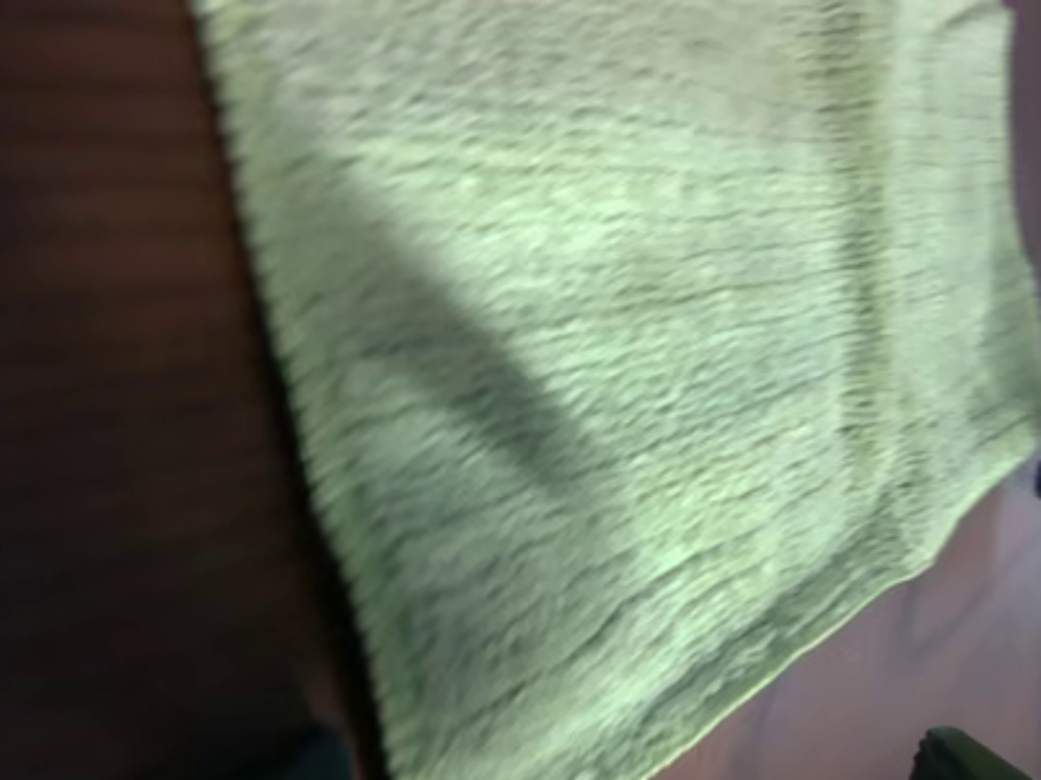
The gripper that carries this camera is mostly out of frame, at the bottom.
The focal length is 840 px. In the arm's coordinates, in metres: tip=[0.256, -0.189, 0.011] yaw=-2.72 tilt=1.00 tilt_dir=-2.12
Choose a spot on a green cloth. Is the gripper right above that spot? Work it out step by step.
Green cloth: at (643, 270)
Where the gripper would land: (477, 731)
Offset right in the image ≈ 0.037 m
Offset up in the image ≈ 0.069 m
Image right, in the arm's axes = (cos(yaw), sin(yaw)) = (cos(-2.72), sin(-2.72)) = (-0.912, -0.409)
Image up, in the arm's axes = (-sin(yaw), cos(yaw)) = (0.409, -0.912)
Move = offset right × image right + offset up × image up = 0.037 × (-0.912, -0.409) + 0.069 × (0.409, -0.912) = (-0.006, -0.078) m
New position = tip + move = (0.256, -0.189) + (-0.006, -0.078) = (0.250, -0.267) m
Distance to move = √((-0.006)² + (-0.078)²) = 0.078 m
Lined up (within 0.02 m)? 0.078 ≥ 0.02, so no
